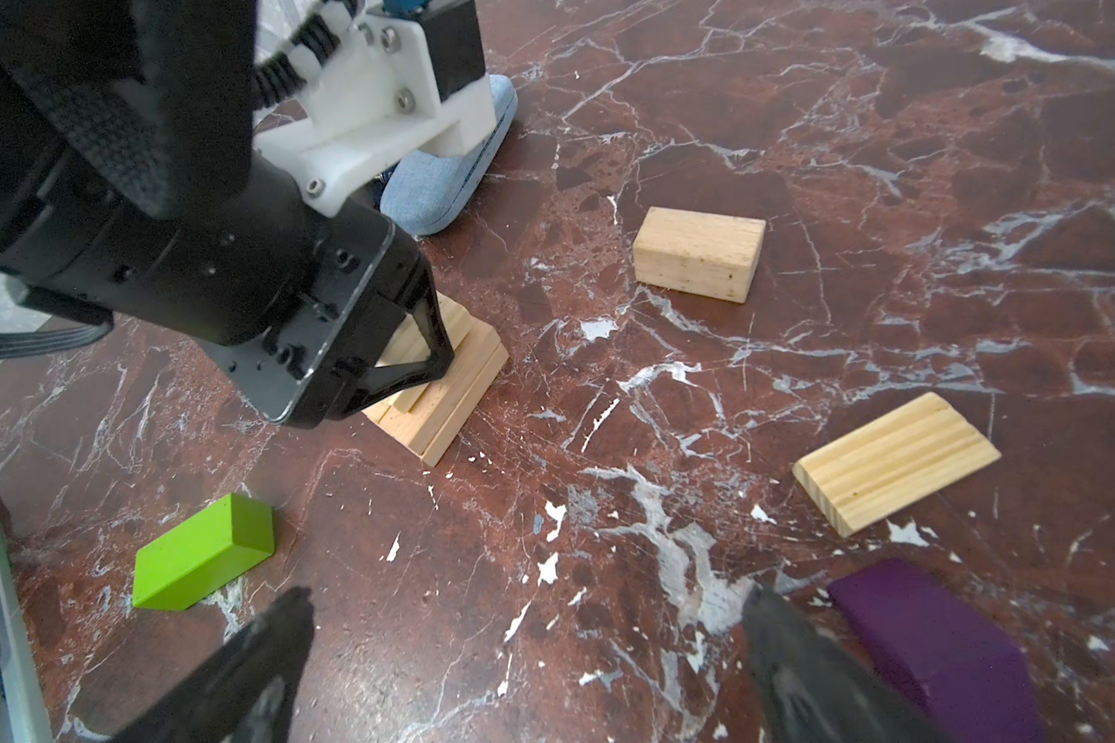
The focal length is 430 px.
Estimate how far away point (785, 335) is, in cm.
21.8
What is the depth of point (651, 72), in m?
0.36
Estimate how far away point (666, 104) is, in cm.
33.1
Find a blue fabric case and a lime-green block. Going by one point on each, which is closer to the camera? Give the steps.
Blue fabric case: at (430, 188), depth: about 31.2 cm
Lime-green block: at (220, 543), depth: about 22.5 cm
Comparison: 22.5 < 31.2
Closer: lime-green block
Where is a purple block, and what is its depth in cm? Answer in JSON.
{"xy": [943, 656], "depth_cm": 13.0}
